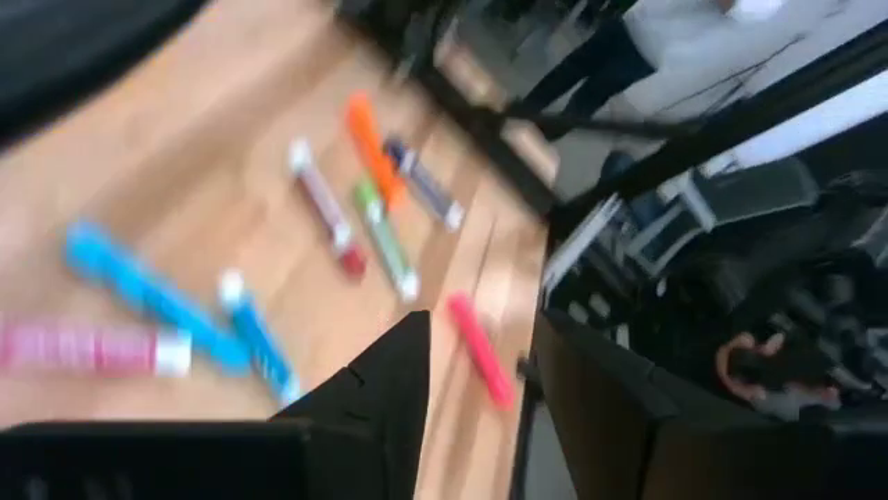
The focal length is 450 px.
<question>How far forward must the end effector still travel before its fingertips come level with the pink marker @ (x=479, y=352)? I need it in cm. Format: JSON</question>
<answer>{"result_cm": 28.8}</answer>
